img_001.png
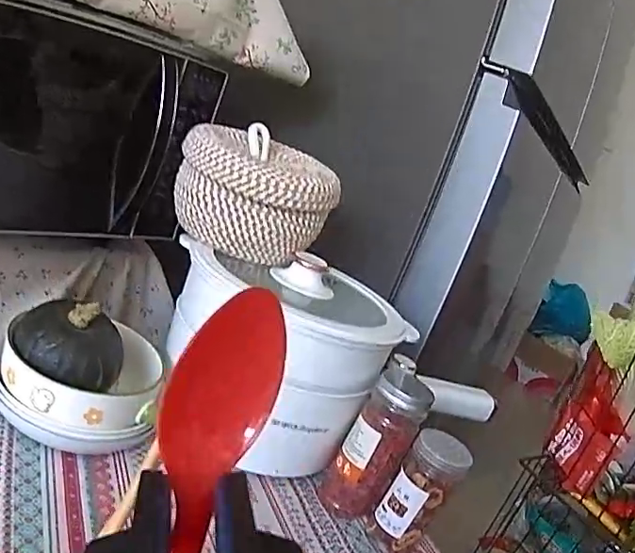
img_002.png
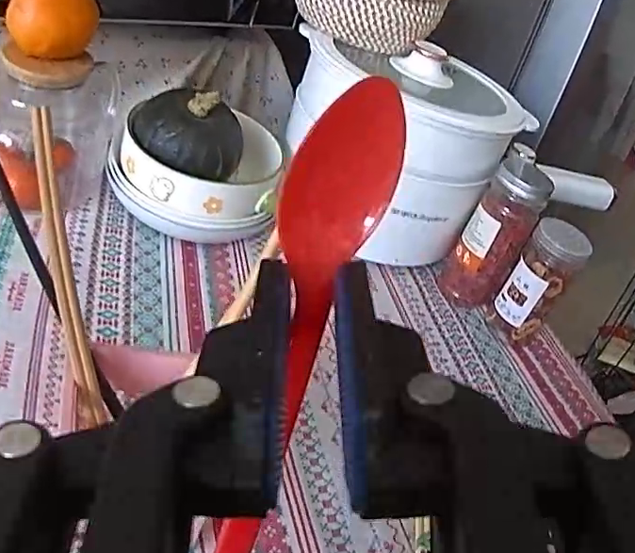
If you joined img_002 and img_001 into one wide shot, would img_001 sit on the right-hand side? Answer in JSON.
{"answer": "yes"}
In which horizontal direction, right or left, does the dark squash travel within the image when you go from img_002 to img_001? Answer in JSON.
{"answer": "left"}
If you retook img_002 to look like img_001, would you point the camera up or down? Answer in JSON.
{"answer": "up"}
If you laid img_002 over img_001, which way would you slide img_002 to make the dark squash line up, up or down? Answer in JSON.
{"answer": "down"}
